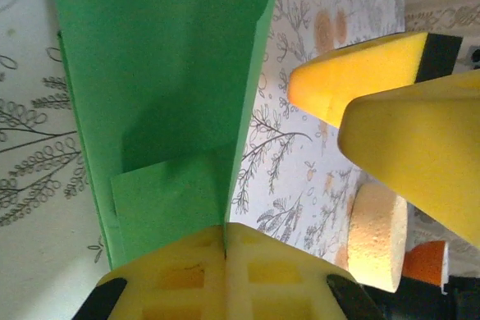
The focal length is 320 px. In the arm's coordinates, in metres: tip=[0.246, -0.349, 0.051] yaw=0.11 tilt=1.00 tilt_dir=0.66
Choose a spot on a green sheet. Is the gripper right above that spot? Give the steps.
Green sheet: at (162, 6)
Where the gripper would land: (149, 220)
Offset right in the image: about -0.006 m (measured in the arm's xy plane; from this camera angle, the point appears right of the landing spot)
Offset up in the image: about 0.072 m
Image right, in the arm's axes = (cos(yaw), sin(yaw)) = (cos(0.11), sin(0.11)) = (0.994, 0.110)
Image up, in the arm's axes = (-sin(yaw), cos(yaw)) = (-0.110, 0.994)
Move = offset right * image right + offset up * image up = -0.006 * (0.994, 0.110) + 0.072 * (-0.110, 0.994) = (-0.014, 0.071) m
Target = tip + move = (0.246, -0.349) + (-0.014, 0.071) = (0.232, -0.278) m
Distance to move = sqrt((-0.014)^2 + 0.071^2) = 0.072 m
Lined up (within 0.02 m)? 0.072 >= 0.02, so no
